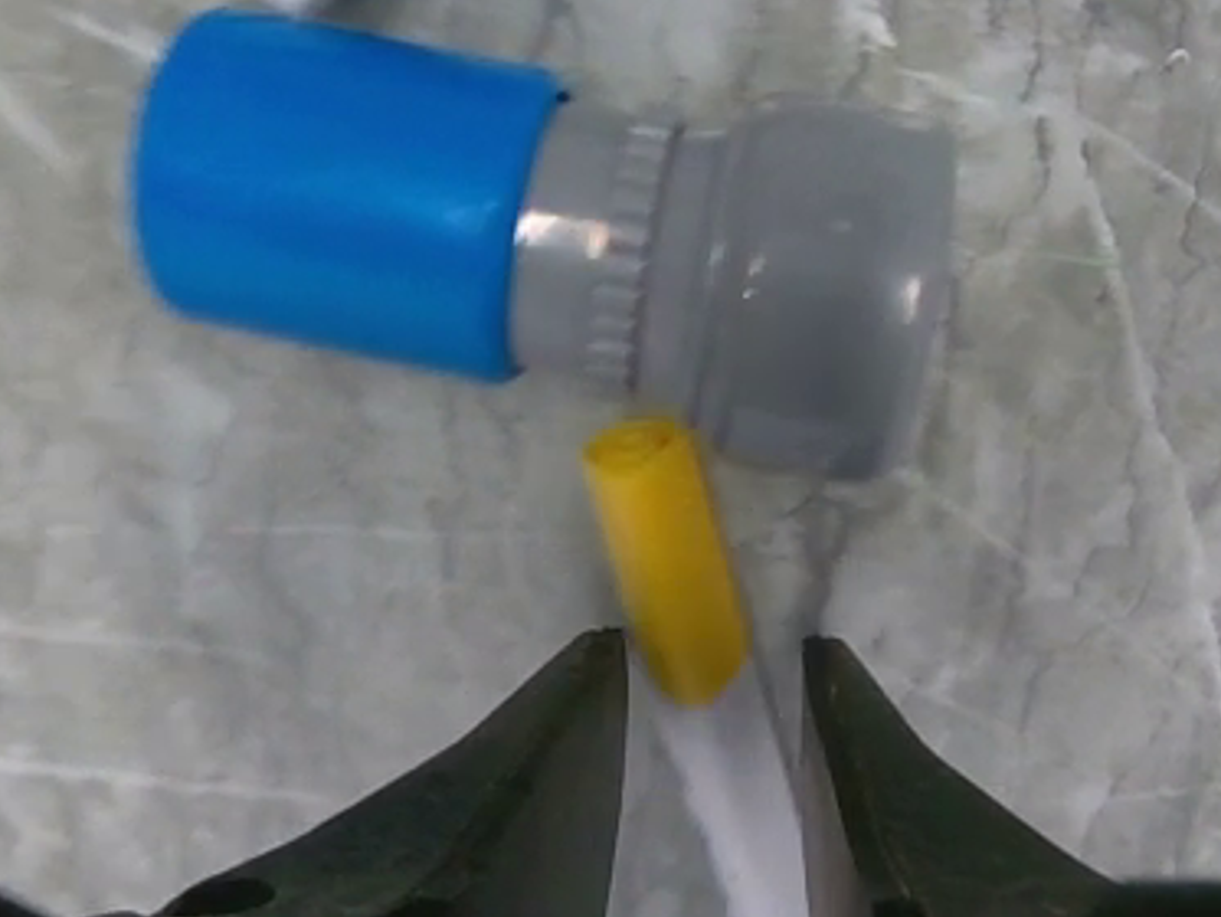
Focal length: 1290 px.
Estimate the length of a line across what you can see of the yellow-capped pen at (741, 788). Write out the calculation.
Physical size ≈ 1.3 cm
Edge pixels: (690, 803), (788, 776)
Size in the image = √((788 - 690)² + (803 - 776)²) = 102 px
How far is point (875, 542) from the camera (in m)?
0.147
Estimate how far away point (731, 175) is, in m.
0.103
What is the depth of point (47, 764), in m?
0.166
